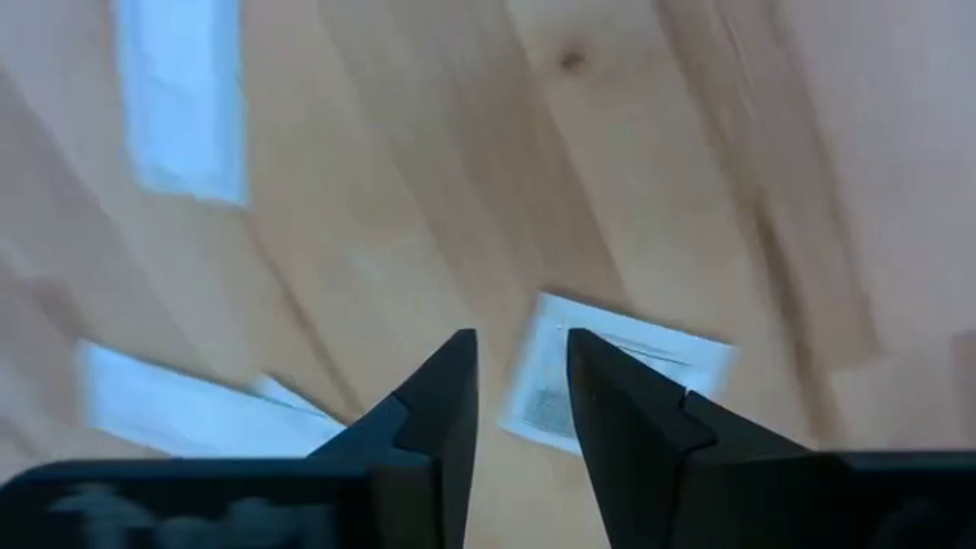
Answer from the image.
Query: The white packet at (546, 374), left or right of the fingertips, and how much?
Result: right by 0.8 cm
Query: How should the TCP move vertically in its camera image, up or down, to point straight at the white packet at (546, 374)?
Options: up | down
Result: down
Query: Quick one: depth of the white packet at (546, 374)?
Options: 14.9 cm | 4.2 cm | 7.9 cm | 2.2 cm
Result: 14.9 cm
